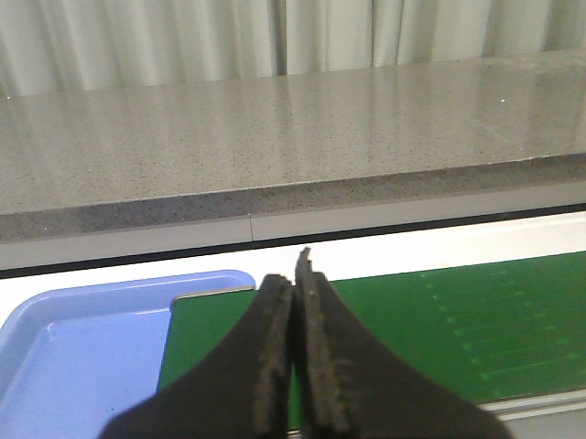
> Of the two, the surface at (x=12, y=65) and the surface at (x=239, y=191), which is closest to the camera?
the surface at (x=239, y=191)
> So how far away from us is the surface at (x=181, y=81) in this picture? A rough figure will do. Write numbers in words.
one hundred thirteen centimetres
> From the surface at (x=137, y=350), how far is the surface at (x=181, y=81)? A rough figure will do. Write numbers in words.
eighty-two centimetres
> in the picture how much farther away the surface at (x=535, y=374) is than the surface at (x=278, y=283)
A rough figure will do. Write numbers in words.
twenty-two centimetres
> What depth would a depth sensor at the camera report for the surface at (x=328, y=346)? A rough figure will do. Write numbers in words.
eight centimetres
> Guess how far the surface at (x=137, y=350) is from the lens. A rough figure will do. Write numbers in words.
forty-six centimetres
